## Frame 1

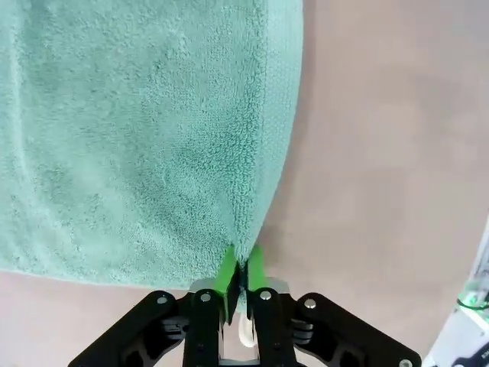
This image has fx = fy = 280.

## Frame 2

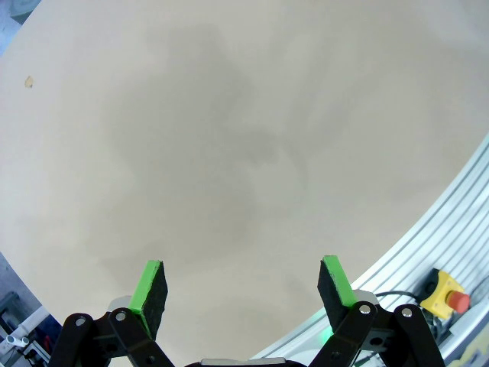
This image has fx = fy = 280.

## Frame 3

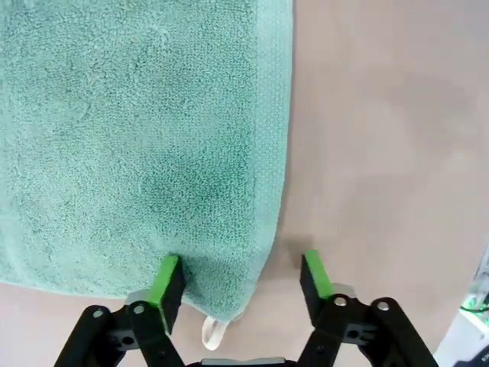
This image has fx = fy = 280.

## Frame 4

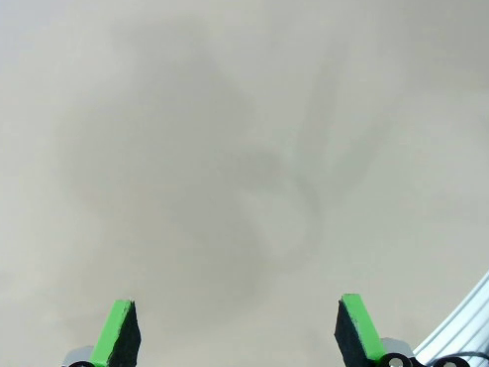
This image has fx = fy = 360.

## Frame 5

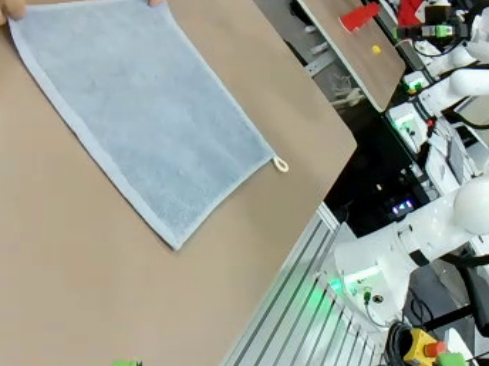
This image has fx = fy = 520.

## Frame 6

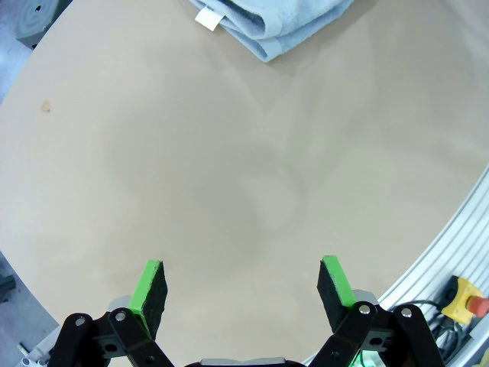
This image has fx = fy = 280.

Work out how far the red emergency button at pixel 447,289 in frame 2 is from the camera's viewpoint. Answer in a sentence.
Looking through the camera, the red emergency button at pixel 447,289 in frame 2 is about 39.8 cm away.
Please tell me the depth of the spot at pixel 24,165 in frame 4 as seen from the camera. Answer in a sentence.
The spot at pixel 24,165 in frame 4 lies at roughly 30.6 cm from the camera.
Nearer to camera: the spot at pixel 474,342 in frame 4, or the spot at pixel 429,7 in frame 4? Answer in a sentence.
Looking at the spot at pixel 474,342 in frame 4 and the spot at pixel 429,7 in frame 4, what sits nearer the lens is the spot at pixel 429,7 in frame 4.
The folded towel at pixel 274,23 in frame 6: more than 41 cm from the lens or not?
no
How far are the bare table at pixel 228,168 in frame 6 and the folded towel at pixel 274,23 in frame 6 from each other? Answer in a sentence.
The Euclidean distance from the bare table at pixel 228,168 in frame 6 to the folded towel at pixel 274,23 in frame 6 measures 16.3 cm.
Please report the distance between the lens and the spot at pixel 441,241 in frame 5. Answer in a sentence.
The camera is separated from the spot at pixel 441,241 in frame 5 by 96.4 cm.
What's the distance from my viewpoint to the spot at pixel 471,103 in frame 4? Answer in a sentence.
Along the camera's viewing axis, the spot at pixel 471,103 in frame 4 is 28.9 cm out.
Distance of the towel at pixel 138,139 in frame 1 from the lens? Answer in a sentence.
The distance from the camera to the towel at pixel 138,139 in frame 1 is 13.8 cm.
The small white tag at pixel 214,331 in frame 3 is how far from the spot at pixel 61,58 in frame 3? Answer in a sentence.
Measured in 3D, the distance from the spot at pixel 61,58 in frame 3 to the small white tag at pixel 214,331 in frame 3 is 18.8 cm.
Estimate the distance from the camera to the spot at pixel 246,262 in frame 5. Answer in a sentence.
The estimated depth of the spot at pixel 246,262 in frame 5 from the camera is 62.7 cm.
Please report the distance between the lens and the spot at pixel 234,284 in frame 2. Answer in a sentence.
The spot at pixel 234,284 in frame 2 sits 31.7 cm from the camera.
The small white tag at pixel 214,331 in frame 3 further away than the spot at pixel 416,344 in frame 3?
yes
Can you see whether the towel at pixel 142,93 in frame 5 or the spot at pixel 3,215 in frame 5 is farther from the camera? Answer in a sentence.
Measured from the camera, the farther of the towel at pixel 142,93 in frame 5 and the spot at pixel 3,215 in frame 5 is the towel at pixel 142,93 in frame 5.
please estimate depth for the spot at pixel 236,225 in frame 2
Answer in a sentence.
The distance between the lens and the spot at pixel 236,225 in frame 2 is 30.7 cm.
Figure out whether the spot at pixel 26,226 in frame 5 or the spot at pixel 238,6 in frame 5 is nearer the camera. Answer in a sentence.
Between the spot at pixel 238,6 in frame 5 and the spot at pixel 26,226 in frame 5, the one that comes first in depth is the spot at pixel 26,226 in frame 5.
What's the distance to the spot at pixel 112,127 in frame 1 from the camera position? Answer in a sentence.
From where the picture was taken, the spot at pixel 112,127 in frame 1 is about 13.5 cm away.
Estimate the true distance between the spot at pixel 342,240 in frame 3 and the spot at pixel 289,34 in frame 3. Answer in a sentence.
The straight-line distance between the spot at pixel 342,240 in frame 3 and the spot at pixel 289,34 in frame 3 is 11.6 cm.
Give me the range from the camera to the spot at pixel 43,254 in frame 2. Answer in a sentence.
Relative to the camera, the spot at pixel 43,254 in frame 2 sits at a depth of 32.2 cm.
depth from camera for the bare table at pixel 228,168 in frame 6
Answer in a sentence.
The distance between the lens and the bare table at pixel 228,168 in frame 6 is 30.0 cm.
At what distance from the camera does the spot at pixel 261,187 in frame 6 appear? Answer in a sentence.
The z-distance from the camera to the spot at pixel 261,187 in frame 6 is 30.0 cm.
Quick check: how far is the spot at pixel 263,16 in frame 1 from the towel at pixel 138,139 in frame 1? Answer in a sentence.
distance from the spot at pixel 263,16 in frame 1 to the towel at pixel 138,139 in frame 1 is roughly 9.0 cm
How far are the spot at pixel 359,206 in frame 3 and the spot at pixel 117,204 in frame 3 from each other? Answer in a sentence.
distance from the spot at pixel 359,206 in frame 3 to the spot at pixel 117,204 in frame 3 is roughly 13.3 cm
